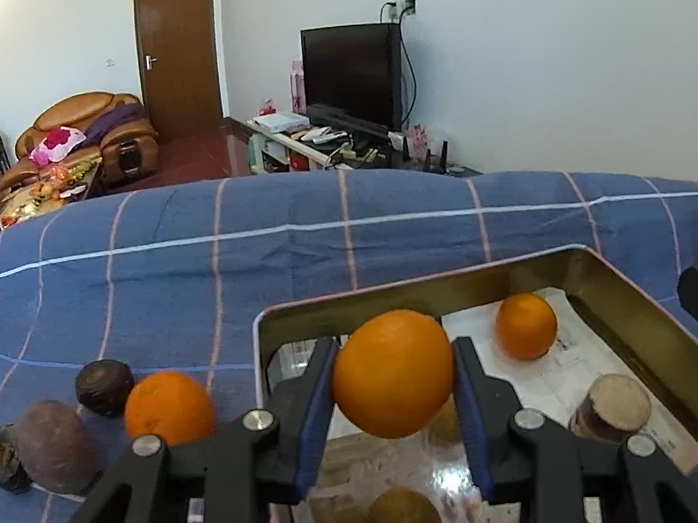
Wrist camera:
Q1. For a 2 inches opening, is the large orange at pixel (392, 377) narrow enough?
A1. yep

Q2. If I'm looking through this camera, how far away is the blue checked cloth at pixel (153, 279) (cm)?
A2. about 22.4 centimeters

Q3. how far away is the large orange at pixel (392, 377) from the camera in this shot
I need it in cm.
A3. about 9.6 centimeters

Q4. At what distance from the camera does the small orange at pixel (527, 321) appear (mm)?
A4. about 191 millimeters

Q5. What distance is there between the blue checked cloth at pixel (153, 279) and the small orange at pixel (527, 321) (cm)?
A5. about 23.8 centimeters

